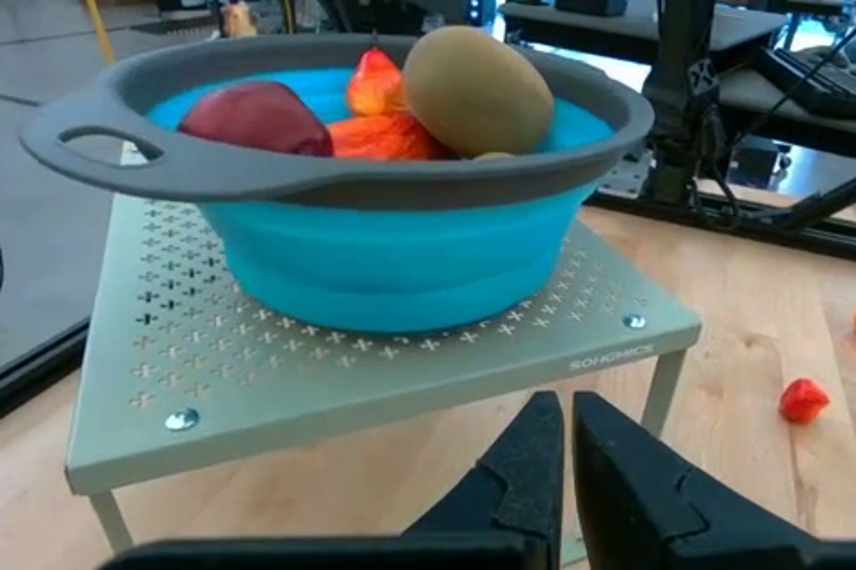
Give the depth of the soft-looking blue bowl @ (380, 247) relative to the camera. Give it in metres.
About 0.171 m.

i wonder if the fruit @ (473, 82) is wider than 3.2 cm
yes

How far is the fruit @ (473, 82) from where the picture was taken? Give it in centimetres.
24.4 cm from the camera.

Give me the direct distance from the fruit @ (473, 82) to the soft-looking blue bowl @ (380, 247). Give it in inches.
The distance is about 4.3 in.

